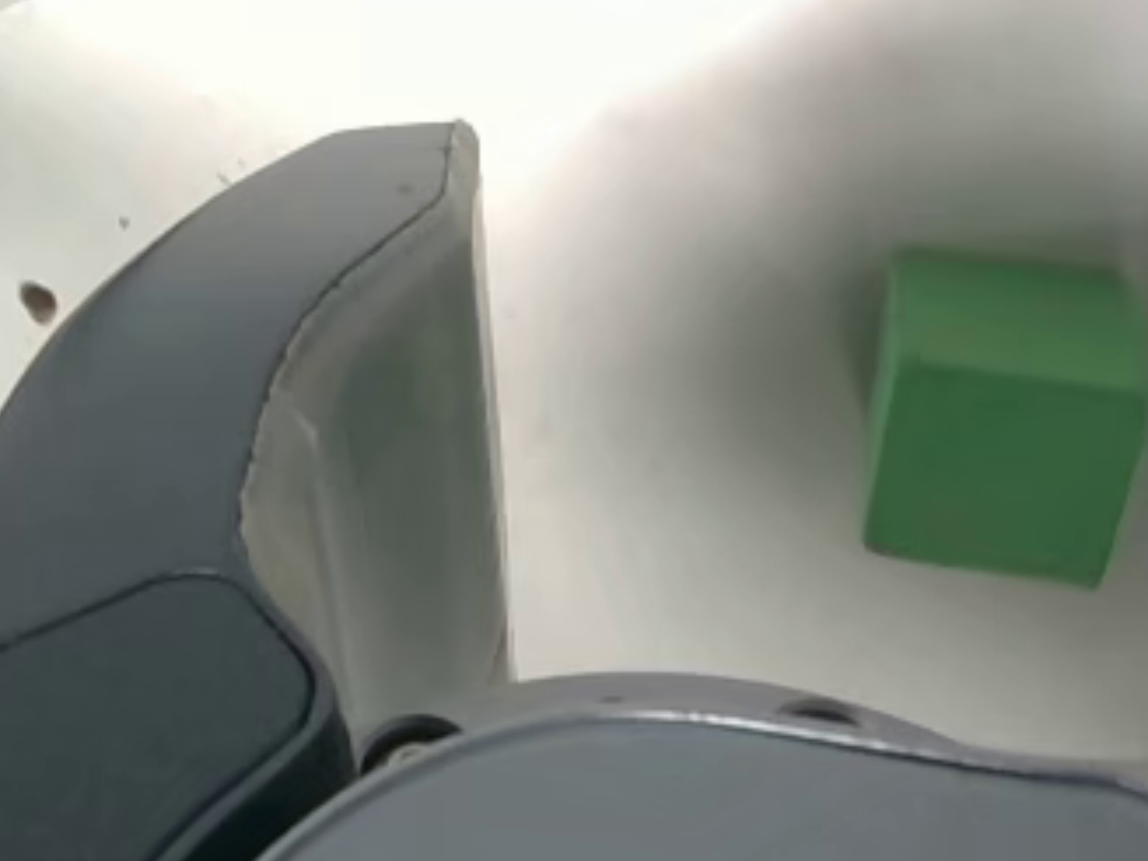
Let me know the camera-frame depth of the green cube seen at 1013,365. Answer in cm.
Around 21.3 centimetres.

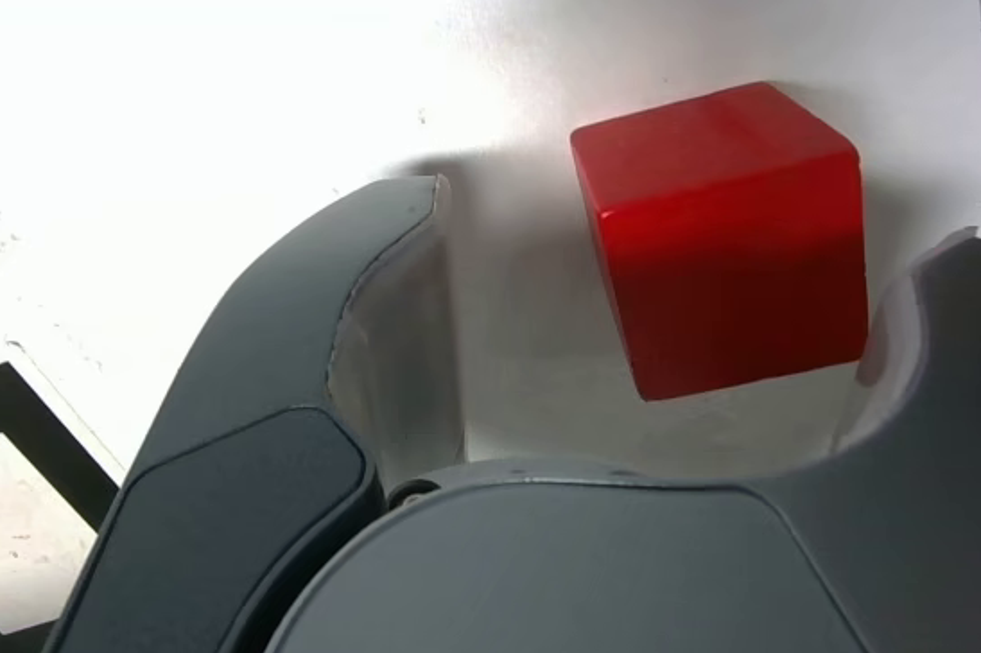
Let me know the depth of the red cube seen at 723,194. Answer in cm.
Around 10.7 centimetres.

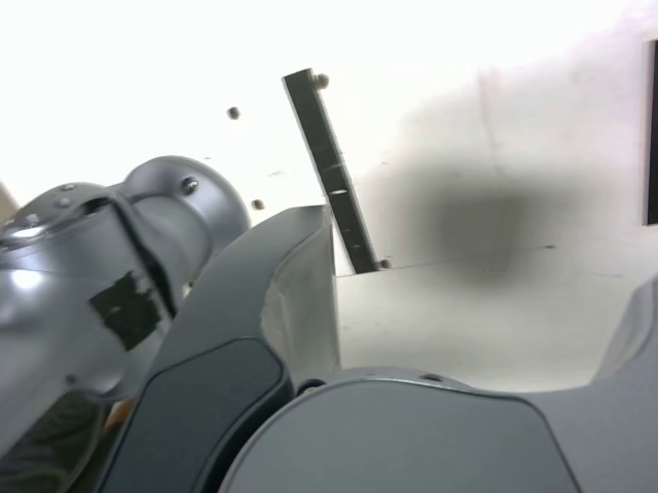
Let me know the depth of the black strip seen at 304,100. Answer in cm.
Around 25.0 centimetres.

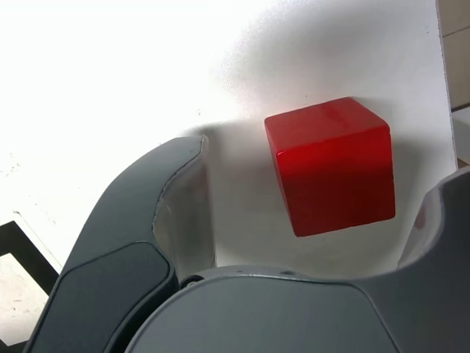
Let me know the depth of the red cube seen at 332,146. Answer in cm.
Around 11.2 centimetres.

